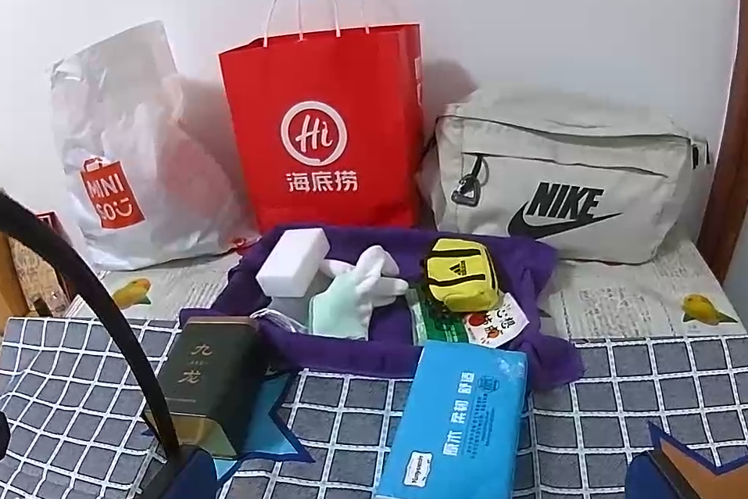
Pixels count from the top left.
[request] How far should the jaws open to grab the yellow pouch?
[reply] 7.2 centimeters
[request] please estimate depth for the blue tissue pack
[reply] 30.9 centimeters
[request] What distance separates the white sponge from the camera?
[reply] 50.1 centimeters
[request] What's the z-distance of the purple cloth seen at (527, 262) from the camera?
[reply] 52.9 centimeters
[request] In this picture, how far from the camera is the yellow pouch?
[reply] 50.3 centimeters
